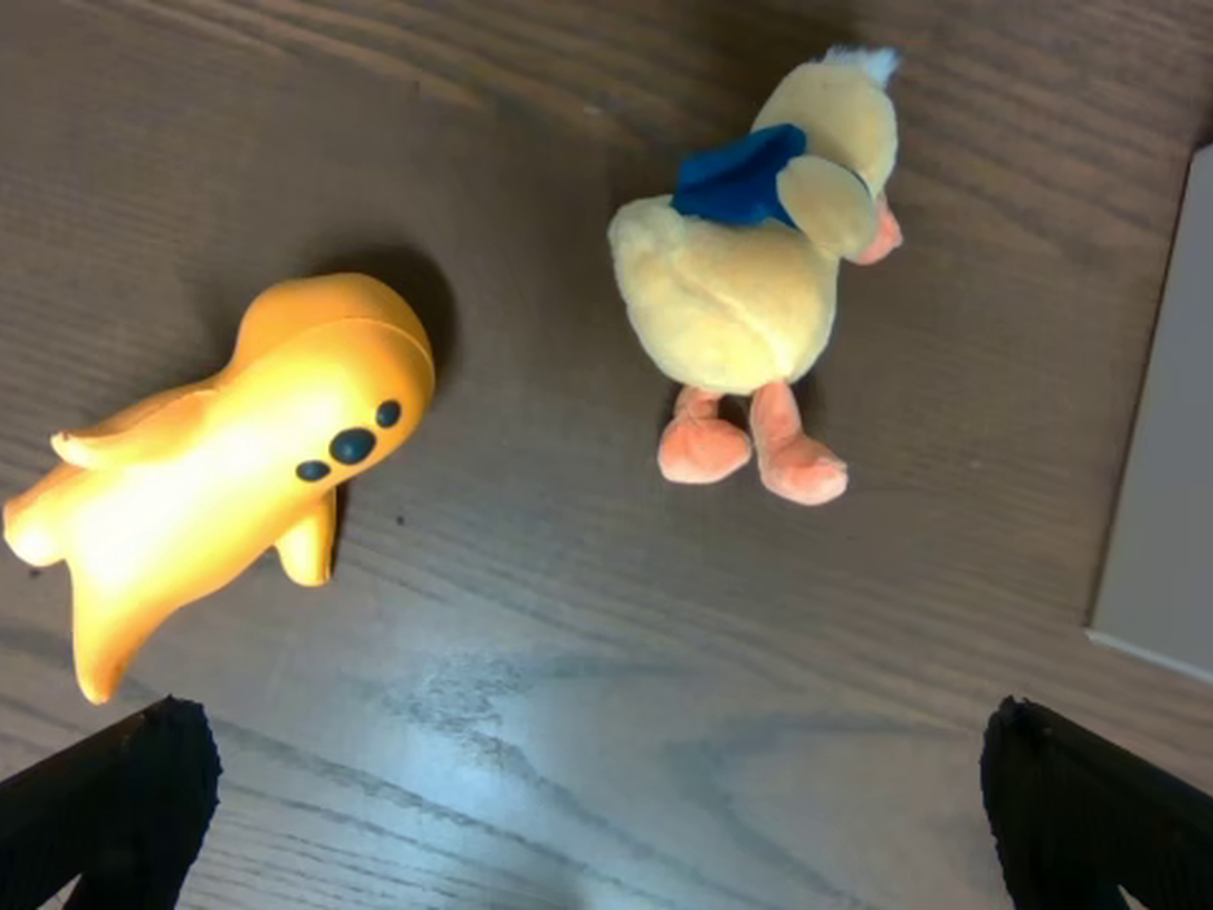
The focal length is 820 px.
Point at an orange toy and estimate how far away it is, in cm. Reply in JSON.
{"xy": [193, 484], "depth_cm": 23.9}
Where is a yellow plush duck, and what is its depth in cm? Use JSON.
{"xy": [731, 248], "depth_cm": 24.2}
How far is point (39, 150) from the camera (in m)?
0.300
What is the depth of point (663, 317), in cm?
24.8
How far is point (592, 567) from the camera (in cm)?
30.3
